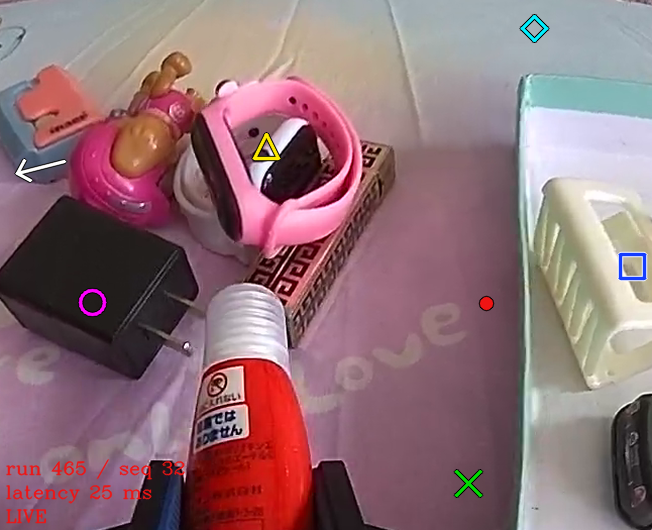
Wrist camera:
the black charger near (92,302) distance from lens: 168 mm
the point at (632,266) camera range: 153 mm
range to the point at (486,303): 182 mm
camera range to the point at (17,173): 246 mm
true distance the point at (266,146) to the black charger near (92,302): 73 mm
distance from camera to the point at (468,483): 148 mm
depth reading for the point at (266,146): 194 mm
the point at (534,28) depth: 281 mm
